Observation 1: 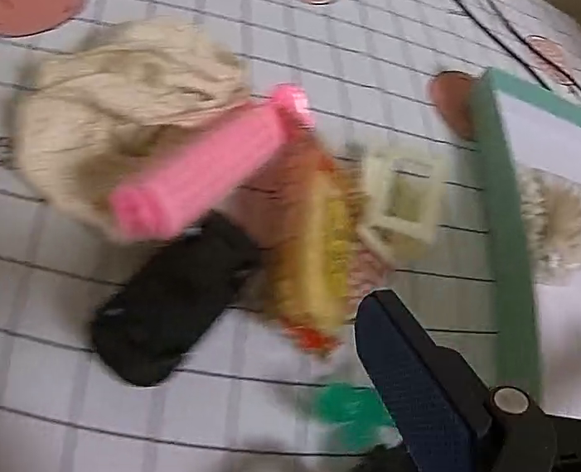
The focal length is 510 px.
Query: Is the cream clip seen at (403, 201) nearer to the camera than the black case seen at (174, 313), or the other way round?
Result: the black case
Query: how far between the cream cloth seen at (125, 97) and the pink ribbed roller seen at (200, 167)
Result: roughly 5.0cm
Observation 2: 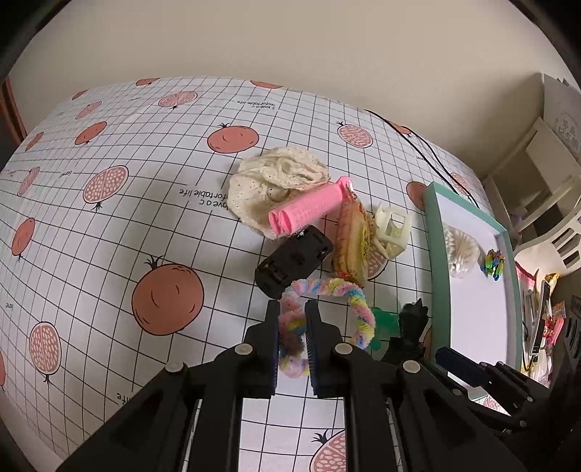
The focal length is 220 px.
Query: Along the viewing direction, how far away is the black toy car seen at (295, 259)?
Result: roughly 18.1cm
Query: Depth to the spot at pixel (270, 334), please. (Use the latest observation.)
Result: roughly 8.7cm
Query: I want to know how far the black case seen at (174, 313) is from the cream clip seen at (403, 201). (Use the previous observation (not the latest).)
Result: roughly 12.0cm
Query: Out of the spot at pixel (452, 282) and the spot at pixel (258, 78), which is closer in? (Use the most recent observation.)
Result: the spot at pixel (452, 282)
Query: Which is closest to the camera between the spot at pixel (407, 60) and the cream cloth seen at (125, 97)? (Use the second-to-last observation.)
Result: the cream cloth seen at (125, 97)
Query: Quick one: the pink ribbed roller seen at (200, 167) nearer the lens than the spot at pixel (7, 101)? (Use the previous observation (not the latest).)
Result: yep
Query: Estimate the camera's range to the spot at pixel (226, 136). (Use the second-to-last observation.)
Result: roughly 18.9cm
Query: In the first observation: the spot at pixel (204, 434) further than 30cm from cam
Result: nope
